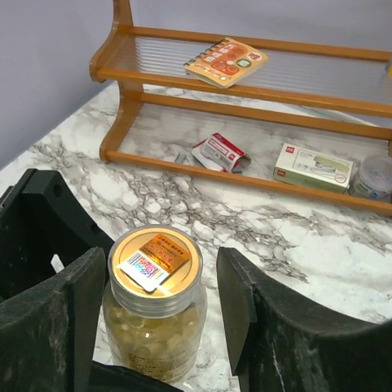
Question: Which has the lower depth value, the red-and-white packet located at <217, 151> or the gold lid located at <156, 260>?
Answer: The gold lid.

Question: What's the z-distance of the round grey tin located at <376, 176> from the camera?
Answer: ~50.3 centimeters.

